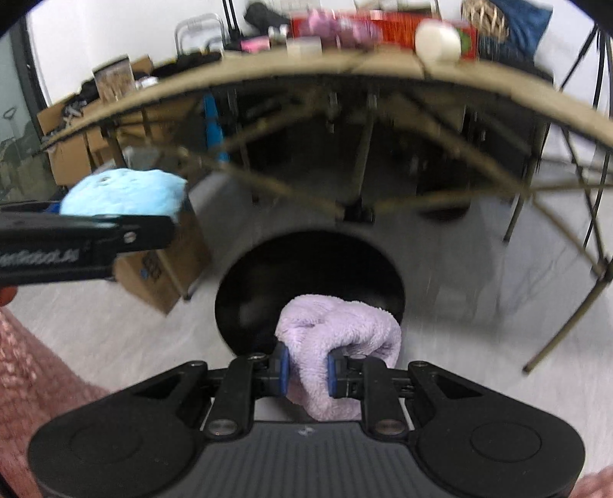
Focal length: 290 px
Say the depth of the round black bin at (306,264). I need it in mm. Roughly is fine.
434 millimetres
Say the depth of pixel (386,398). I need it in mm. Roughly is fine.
67 millimetres
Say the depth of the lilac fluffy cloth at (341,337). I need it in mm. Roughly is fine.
120 millimetres
